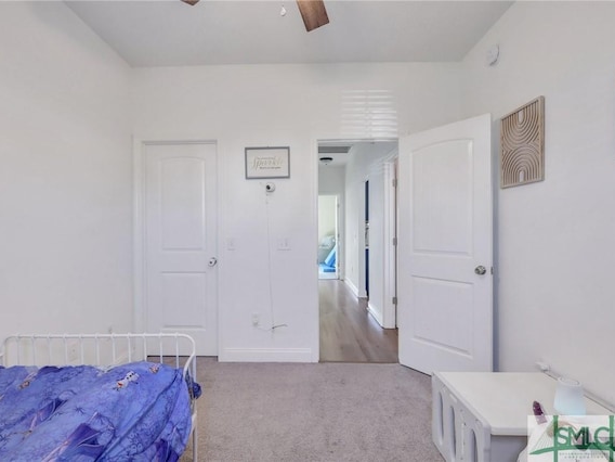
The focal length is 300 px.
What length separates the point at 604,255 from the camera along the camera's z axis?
1.47 metres

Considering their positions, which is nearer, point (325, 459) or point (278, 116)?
point (325, 459)

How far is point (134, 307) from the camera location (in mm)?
2673

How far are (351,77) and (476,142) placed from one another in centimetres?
120

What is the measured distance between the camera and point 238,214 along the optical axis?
2.69m

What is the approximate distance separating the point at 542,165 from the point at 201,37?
2.50 meters

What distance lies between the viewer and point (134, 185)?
106 inches

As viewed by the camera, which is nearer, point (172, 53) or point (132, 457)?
point (132, 457)

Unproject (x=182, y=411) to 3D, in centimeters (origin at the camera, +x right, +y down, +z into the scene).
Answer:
(-50, 72, 116)

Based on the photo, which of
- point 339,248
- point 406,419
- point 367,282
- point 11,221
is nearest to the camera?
point 11,221

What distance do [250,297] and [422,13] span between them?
256 cm

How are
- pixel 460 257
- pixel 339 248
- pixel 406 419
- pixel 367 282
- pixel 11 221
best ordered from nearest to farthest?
pixel 11 221
pixel 406 419
pixel 460 257
pixel 367 282
pixel 339 248

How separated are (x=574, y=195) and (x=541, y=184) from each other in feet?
0.77

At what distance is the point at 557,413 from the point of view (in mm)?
1309

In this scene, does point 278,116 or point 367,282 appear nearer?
point 278,116

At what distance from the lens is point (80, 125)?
202 cm

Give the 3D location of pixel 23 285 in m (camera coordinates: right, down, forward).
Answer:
(-1.60, 0.31, 1.58)

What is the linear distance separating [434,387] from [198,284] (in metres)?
2.08

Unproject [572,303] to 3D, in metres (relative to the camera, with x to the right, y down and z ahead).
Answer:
(1.39, 0.38, 1.64)

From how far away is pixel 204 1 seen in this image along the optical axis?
1.89 m

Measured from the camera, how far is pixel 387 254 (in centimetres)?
372

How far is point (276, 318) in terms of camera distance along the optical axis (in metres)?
2.70

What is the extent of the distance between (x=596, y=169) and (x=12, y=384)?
2.79m
